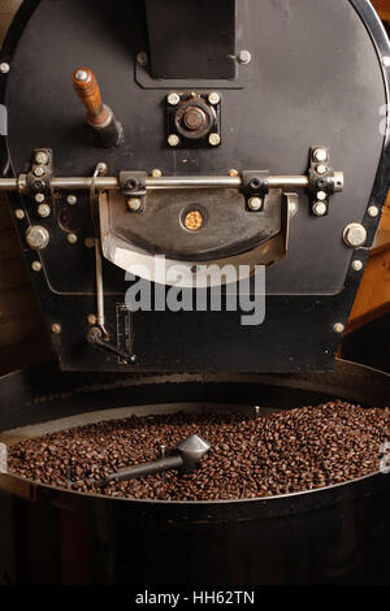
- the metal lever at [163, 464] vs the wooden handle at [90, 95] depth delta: 0.30 m
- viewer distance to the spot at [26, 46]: 2.09 m
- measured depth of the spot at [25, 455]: 2.27 m
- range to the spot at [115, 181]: 2.05 m
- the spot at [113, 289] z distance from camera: 2.18 m
